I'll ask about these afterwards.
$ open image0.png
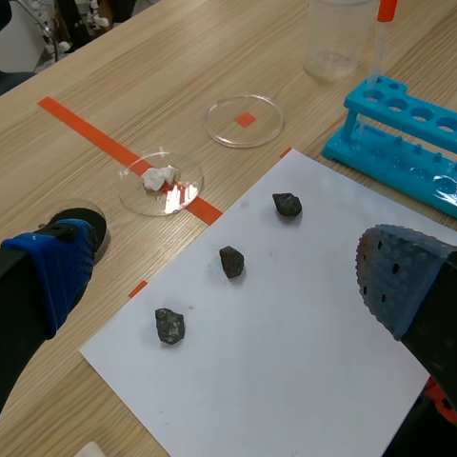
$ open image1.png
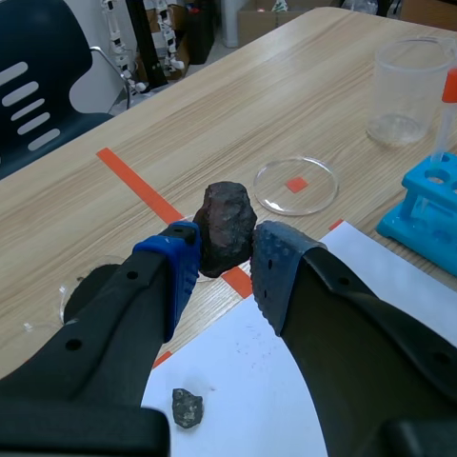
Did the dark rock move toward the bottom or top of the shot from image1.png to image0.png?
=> Top.
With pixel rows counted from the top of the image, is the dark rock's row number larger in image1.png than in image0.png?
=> Yes.
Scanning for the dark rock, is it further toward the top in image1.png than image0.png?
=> No.
